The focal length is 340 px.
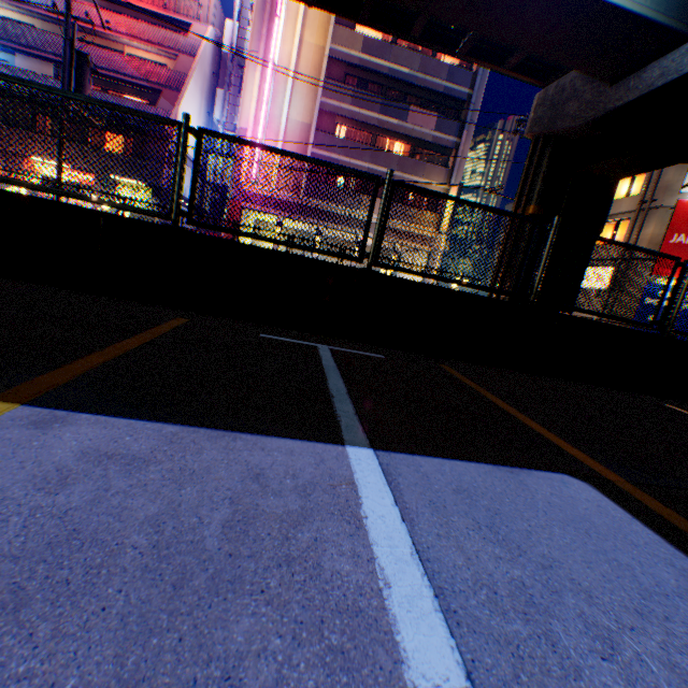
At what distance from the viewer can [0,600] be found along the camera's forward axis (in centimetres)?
70

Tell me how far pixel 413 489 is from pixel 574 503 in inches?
31.4

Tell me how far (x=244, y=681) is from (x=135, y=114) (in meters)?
5.33

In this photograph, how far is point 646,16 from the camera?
7.57m

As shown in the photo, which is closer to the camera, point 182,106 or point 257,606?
point 257,606

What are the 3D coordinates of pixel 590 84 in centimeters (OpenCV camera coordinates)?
(756, -795, 1054)

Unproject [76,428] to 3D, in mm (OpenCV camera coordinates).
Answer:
(-1031, 326, 1328)

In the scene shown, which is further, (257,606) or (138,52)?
(138,52)

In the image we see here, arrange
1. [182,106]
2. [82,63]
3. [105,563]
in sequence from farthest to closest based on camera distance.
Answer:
[182,106] → [82,63] → [105,563]

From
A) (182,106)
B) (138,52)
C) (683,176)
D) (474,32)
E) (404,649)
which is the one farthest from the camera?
(138,52)

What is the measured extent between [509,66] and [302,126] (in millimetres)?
14657

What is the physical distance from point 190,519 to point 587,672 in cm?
107

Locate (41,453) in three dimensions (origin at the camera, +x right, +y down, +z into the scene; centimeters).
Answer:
(-101, 36, 115)

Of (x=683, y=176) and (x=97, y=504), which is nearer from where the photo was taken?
(x=97, y=504)

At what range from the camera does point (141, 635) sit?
2.25ft

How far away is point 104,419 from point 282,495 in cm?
84

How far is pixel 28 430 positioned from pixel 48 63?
33152 millimetres

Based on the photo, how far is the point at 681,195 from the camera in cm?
1948

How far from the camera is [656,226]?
66.1 feet

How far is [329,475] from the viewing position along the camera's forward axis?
137 cm

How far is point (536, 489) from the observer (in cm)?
162

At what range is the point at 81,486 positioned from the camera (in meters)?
1.04

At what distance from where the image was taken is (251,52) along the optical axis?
21859 mm
